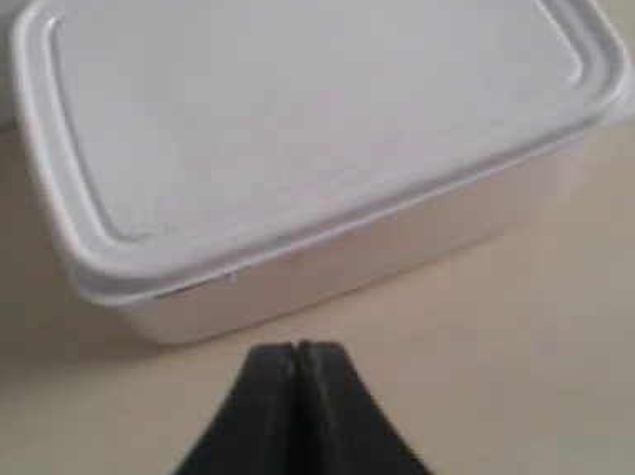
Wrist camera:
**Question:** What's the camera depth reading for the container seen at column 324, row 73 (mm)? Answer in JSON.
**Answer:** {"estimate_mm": 253}

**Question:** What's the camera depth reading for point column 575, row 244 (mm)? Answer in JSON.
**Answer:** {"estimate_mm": 289}

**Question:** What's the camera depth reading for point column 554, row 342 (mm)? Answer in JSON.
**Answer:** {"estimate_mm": 273}

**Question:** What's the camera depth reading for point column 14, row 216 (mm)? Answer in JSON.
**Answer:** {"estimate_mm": 308}

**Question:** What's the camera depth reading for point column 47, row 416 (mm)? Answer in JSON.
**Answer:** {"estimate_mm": 271}

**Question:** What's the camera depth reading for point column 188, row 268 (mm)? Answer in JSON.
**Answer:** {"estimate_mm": 224}

